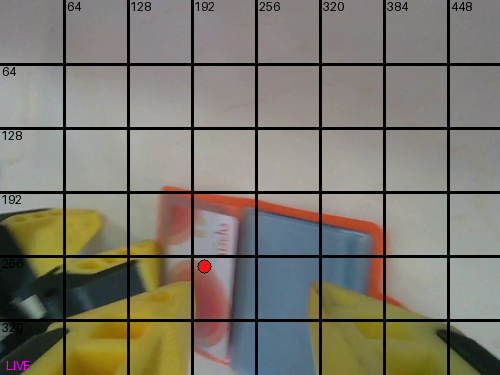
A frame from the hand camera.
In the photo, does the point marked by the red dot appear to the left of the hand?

Yes

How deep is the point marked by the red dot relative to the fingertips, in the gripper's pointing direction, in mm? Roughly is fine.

72 millimeters

